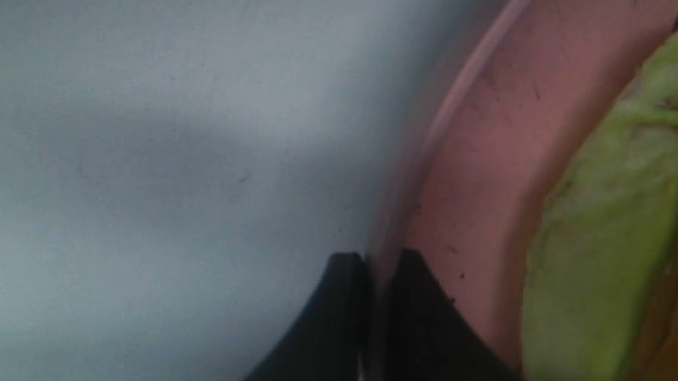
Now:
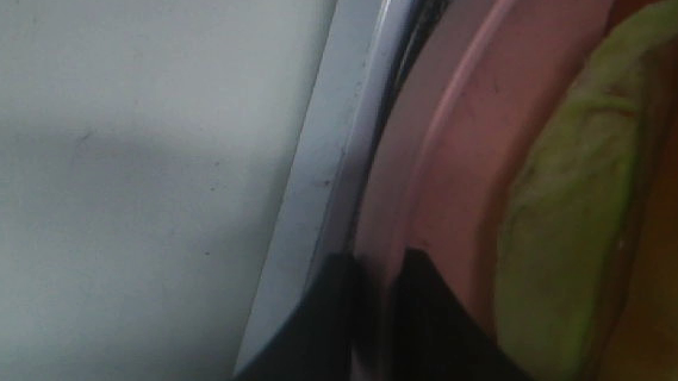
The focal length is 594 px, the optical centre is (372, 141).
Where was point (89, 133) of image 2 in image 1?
[239, 178]
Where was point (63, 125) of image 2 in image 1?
[220, 170]
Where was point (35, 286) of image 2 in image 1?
[182, 305]
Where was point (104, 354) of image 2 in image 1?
[231, 369]
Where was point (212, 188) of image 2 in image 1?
[333, 230]
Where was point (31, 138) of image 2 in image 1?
[193, 180]
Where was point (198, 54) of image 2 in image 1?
[334, 112]
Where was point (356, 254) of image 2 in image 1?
on the gripper
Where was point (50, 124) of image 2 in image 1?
[210, 168]
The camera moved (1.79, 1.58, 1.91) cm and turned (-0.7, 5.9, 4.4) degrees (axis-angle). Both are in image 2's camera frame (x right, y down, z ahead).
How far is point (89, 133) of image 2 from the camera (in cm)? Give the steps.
Match in image 1: (239, 178)
Lens distortion: small
Corrected for the turn = (239, 178) rotated by (0.7, -5.9, -4.4) degrees = (176, 184)
Disparity in x = 176 - 89 = 87 px
Pixels from centre = 176 - 372 = -196 px
Depth = (focal length · move right - pixels from centre · move ahead) / disparity = (594 · 1.79 - (-196) · 1.91) / 87 = (1063.26 - (-374.36)) / 87 = 1437.62 / 87 = 16.5 cm
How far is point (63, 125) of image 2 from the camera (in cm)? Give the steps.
Match in image 1: (220, 170)
Lens distortion: small
Corrected for the turn = (220, 170) rotated by (0.7, -5.9, -4.4) degrees = (156, 178)
Disparity in x = 156 - 63 = 93 px
Pixels from centre = 156 - 372 = -216 px
Depth = (focal length · move right - pixels from centre · move ahead) / disparity = (594 · 1.79 - (-216) · 1.91) / 93 = (1063.26 - (-412.56)) / 93 = 1475.82 / 93 = 15.9 cm
